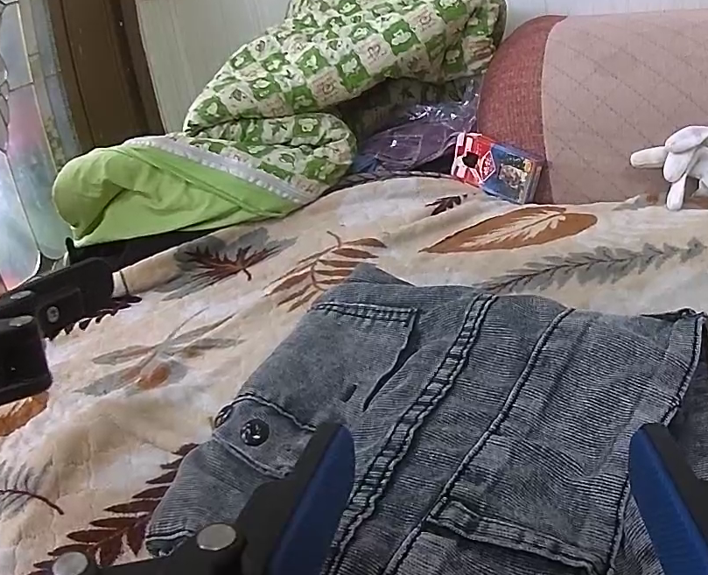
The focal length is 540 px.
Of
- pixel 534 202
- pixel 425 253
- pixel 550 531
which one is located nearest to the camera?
pixel 550 531

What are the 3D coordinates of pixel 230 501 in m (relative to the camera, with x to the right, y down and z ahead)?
(-0.056, 0.089, 0.213)

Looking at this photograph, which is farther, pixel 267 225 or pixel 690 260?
pixel 267 225

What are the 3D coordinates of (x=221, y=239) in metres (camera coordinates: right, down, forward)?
(-0.164, -0.057, 0.647)

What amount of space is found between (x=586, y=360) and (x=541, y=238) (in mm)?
283

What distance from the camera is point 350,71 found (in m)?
0.652

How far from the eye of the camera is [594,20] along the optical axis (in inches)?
23.25

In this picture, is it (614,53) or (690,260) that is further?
(614,53)

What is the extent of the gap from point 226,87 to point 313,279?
33.1 cm

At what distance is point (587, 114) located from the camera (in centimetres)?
53.9

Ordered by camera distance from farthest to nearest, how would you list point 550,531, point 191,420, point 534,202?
point 534,202 → point 191,420 → point 550,531

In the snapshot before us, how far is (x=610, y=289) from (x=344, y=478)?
1.042 feet

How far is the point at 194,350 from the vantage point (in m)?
0.444

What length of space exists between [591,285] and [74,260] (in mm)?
645

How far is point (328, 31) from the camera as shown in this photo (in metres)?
0.688

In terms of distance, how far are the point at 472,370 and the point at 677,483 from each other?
0.531 feet

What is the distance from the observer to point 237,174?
25.02 inches

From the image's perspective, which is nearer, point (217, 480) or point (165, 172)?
point (217, 480)

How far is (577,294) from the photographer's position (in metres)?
0.372

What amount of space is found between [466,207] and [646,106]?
23.4cm

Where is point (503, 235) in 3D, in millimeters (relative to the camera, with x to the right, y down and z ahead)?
(146, -51, 514)

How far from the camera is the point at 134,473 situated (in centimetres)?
31.4

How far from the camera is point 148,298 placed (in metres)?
0.604
